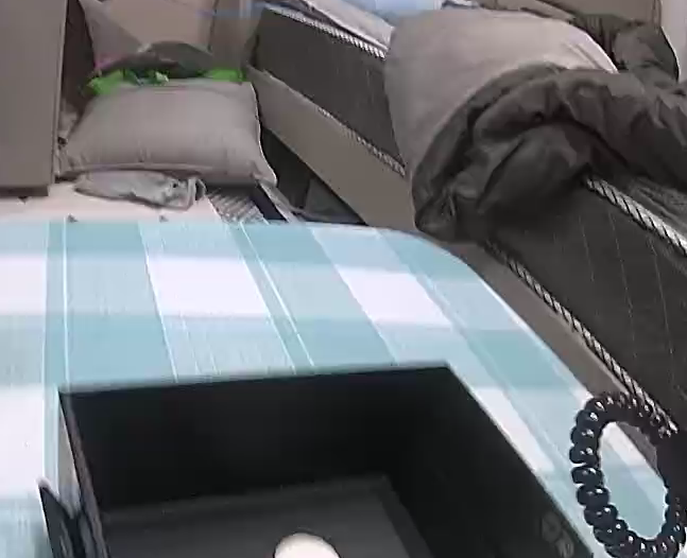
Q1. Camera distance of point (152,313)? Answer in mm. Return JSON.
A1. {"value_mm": 395}

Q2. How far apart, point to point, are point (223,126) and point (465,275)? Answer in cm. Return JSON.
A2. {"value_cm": 102.4}

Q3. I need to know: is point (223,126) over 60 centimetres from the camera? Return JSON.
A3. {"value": true}

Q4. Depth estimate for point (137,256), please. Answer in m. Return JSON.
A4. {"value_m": 0.456}

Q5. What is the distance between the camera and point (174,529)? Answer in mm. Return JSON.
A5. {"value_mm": 254}

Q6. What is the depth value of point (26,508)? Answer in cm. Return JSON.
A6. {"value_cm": 24.0}

